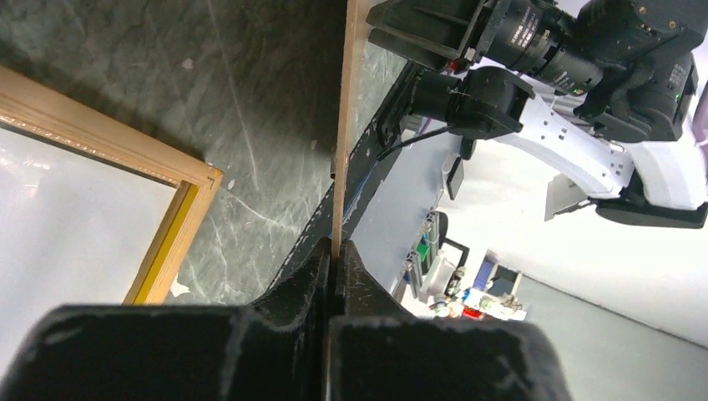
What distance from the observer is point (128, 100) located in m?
0.189

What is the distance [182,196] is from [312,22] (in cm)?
17.4

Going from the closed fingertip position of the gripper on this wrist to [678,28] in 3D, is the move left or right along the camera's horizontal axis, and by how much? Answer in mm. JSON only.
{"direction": "right", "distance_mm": 222}

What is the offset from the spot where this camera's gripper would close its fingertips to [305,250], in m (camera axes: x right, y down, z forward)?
(-0.049, 0.038, 0.272)

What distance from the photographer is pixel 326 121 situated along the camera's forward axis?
0.363 metres

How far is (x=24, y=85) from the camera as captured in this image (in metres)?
0.137

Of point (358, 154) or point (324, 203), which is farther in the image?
point (358, 154)

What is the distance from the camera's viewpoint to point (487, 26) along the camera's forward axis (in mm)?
277

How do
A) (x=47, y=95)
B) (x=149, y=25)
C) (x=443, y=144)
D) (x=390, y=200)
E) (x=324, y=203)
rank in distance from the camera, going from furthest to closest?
(x=443, y=144)
(x=390, y=200)
(x=324, y=203)
(x=149, y=25)
(x=47, y=95)

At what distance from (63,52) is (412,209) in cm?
68.1

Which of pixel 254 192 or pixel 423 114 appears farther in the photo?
pixel 423 114

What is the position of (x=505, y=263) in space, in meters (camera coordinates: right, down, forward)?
(0.956, 0.380, 2.251)

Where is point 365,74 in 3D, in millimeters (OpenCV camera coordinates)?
(13, -141, 397)

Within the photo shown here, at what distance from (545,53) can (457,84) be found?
17.8cm

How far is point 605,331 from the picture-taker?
7.269 feet

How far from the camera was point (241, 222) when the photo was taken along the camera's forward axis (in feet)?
1.002

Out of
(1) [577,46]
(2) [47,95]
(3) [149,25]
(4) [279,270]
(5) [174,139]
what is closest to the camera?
(2) [47,95]

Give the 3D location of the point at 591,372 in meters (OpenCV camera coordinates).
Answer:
(1.460, 1.036, 2.181)

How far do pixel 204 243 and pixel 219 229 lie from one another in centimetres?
1.6

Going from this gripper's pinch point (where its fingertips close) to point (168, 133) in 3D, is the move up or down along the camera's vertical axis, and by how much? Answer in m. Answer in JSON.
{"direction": "up", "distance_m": 0.059}

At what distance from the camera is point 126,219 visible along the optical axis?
211 millimetres

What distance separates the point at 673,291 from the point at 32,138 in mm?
2247

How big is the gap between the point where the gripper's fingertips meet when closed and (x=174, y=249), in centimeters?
13.5

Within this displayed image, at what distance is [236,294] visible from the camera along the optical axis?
1.095ft

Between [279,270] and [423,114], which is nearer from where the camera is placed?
[279,270]

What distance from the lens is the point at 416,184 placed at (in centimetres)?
73.6

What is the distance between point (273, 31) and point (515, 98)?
321 mm
